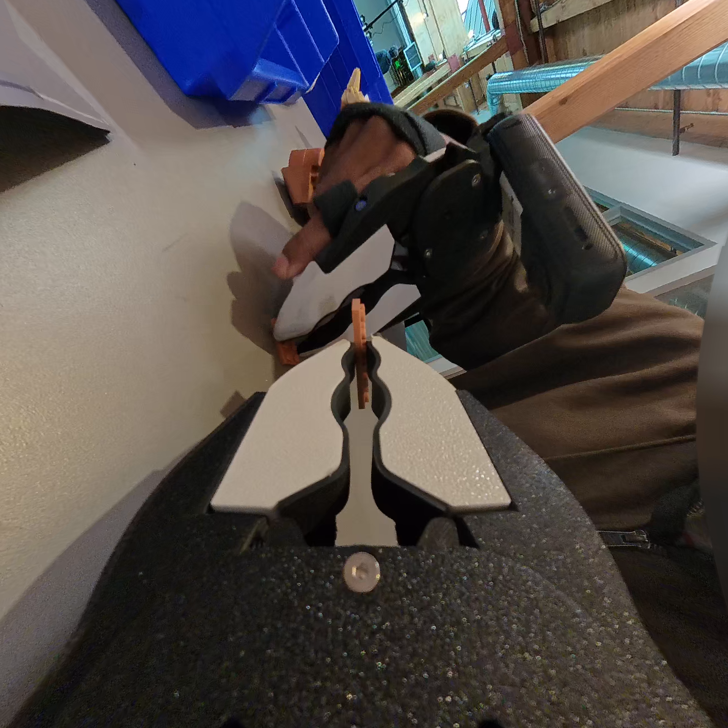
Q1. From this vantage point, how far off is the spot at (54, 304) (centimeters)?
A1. Approximately 9.9 centimeters.

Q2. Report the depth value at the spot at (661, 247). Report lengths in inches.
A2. Approximately 114.3 inches.

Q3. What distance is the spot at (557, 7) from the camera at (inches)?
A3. Approximately 144.9 inches.

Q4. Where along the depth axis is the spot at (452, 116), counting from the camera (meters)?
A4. Approximately 0.213 meters.

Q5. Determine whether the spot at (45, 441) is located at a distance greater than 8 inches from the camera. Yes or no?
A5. No.

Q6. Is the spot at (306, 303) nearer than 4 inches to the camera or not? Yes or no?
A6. No.

